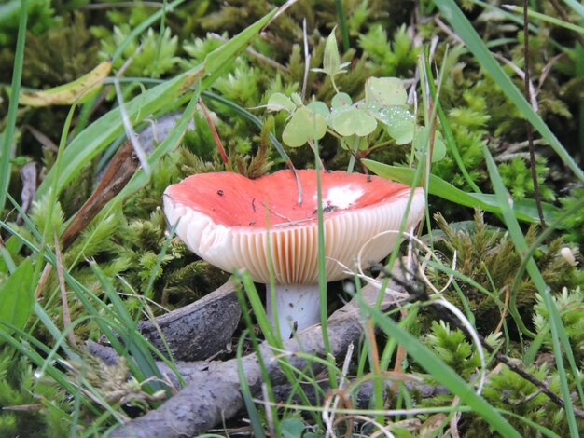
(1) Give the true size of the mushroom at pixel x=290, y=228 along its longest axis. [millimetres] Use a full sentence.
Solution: Based on the photo, the length of the mushroom at pixel x=290, y=228 is estimated at 59 mm.
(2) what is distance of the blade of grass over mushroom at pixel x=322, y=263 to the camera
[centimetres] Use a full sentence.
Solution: From the lens, the blade of grass over mushroom at pixel x=322, y=263 is about 19.9 cm away.
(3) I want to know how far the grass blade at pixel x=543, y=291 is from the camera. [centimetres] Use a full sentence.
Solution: The grass blade at pixel x=543, y=291 lies at roughly 19.7 cm from the camera.
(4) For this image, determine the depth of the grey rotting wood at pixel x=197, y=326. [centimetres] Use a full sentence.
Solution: In this image, the depth of the grey rotting wood at pixel x=197, y=326 is roughly 24.1 cm.
